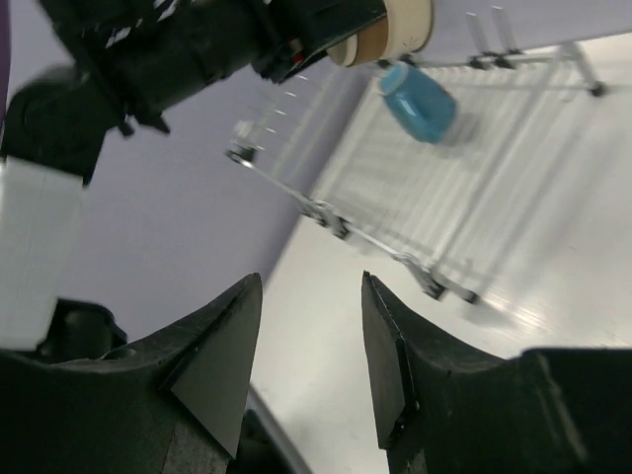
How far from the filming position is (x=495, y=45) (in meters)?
0.544

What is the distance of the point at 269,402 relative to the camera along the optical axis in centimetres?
68.8

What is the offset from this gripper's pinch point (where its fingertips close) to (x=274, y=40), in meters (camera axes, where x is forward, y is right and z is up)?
(0.146, -0.033, 0.167)

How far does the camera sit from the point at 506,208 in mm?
497

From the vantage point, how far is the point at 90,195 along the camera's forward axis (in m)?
0.673

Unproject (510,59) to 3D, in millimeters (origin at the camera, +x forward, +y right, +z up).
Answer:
(500, 242, 228)

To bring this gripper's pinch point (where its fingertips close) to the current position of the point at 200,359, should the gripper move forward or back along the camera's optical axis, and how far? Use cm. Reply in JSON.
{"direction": "back", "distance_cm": 7.0}

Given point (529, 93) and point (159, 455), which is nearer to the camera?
point (159, 455)

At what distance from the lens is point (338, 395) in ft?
1.893

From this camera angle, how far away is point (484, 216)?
1.695ft

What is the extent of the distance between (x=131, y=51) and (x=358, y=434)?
1.658 ft

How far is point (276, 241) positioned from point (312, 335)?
0.277m

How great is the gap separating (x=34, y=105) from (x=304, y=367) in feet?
1.755

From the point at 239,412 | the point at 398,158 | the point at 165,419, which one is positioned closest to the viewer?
the point at 165,419

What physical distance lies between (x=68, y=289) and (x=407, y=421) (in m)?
0.782

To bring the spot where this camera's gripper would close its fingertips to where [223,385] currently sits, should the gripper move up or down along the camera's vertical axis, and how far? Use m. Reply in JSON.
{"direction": "down", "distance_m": 0.019}

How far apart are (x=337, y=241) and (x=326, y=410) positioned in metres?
0.294

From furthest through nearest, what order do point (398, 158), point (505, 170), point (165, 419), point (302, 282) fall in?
point (302, 282)
point (398, 158)
point (505, 170)
point (165, 419)

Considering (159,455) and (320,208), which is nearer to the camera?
(159,455)

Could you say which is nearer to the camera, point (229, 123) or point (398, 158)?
point (398, 158)

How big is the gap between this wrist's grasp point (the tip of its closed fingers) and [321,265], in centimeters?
59.0

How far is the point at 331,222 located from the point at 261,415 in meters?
0.358

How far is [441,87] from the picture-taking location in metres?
0.555

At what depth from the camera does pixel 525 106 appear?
1.743 ft

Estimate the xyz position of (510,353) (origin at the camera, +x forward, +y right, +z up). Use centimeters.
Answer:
(42.1, 20.4, -12.9)

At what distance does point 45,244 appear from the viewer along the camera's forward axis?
1.005 ft

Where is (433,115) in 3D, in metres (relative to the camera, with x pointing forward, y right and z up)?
(0.545, 0.154, 0.169)
